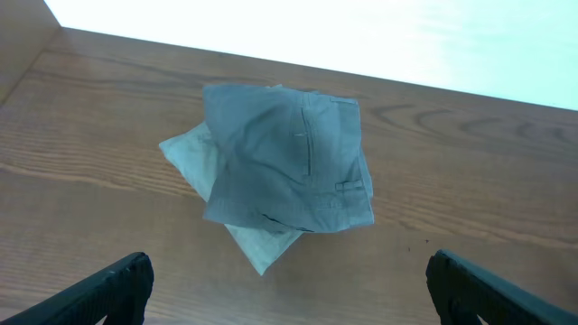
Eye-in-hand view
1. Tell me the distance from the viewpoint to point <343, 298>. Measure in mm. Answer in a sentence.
Relative to the camera, point <343, 298> sits at a depth of 454 mm.
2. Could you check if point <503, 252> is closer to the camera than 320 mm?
No.
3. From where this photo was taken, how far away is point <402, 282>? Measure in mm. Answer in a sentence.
The range from the camera to point <402, 282> is 473 mm.
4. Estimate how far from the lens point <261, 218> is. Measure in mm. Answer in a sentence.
Point <261, 218> has a depth from the camera of 426 mm.
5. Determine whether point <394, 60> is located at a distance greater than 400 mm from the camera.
Yes.
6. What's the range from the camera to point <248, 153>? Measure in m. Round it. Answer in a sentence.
Along the camera's viewing axis, point <248, 153> is 0.42 m out.
